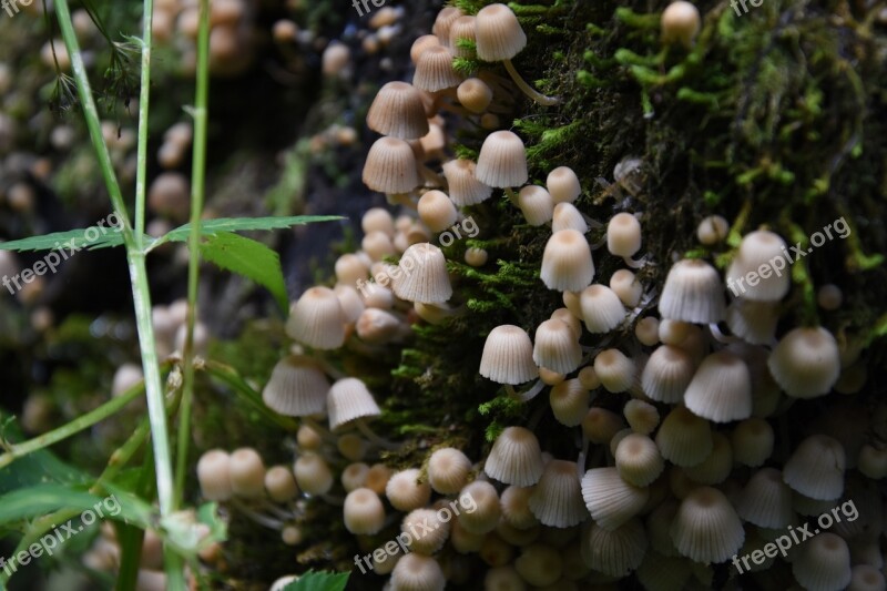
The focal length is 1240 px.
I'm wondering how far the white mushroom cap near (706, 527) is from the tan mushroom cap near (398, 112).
7.9 cm
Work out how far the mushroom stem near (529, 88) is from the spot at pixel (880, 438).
7.4 cm
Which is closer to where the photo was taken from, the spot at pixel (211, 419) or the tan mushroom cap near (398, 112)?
The tan mushroom cap near (398, 112)
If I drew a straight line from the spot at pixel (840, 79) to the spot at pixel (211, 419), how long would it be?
14.5 cm
